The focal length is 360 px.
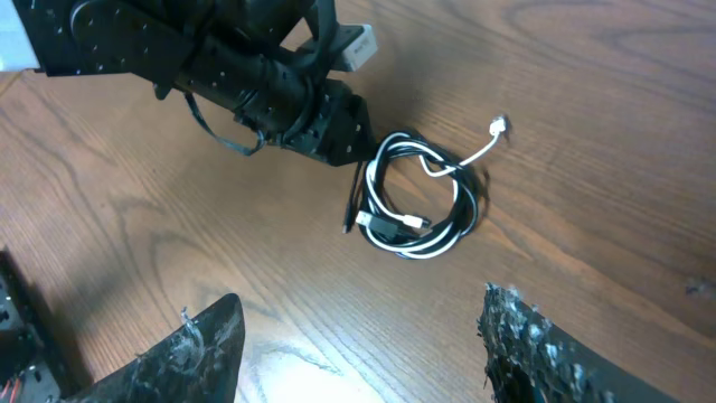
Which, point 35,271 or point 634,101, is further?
point 35,271

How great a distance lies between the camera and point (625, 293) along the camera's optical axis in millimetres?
284

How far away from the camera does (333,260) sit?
372 millimetres

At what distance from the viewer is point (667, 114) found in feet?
1.06

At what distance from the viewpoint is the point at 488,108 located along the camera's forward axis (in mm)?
379

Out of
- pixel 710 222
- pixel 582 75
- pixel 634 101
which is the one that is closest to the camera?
pixel 710 222

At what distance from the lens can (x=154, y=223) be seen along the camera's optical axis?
468 mm

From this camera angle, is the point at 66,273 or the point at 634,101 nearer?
the point at 634,101

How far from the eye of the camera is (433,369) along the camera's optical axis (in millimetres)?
307

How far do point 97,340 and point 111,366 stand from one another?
41mm

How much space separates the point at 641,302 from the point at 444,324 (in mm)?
152

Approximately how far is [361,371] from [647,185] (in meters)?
0.29

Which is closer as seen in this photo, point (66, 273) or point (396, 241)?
point (396, 241)

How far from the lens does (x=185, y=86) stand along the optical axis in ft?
0.79

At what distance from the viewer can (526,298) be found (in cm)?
30.5

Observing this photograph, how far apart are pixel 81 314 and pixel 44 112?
41.8 centimetres

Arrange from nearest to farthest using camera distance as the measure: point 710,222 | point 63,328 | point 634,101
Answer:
1. point 710,222
2. point 634,101
3. point 63,328

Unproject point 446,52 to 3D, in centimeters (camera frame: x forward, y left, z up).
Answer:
(42.2, -10.7, 17.2)

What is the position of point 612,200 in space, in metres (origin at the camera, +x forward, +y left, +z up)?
(0.311, -0.223, -0.001)

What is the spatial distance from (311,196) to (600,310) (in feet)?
0.94

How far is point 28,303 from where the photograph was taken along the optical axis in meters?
0.48

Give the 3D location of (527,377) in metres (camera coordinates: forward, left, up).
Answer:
(0.077, -0.037, -0.038)

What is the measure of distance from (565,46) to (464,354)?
1.070 feet
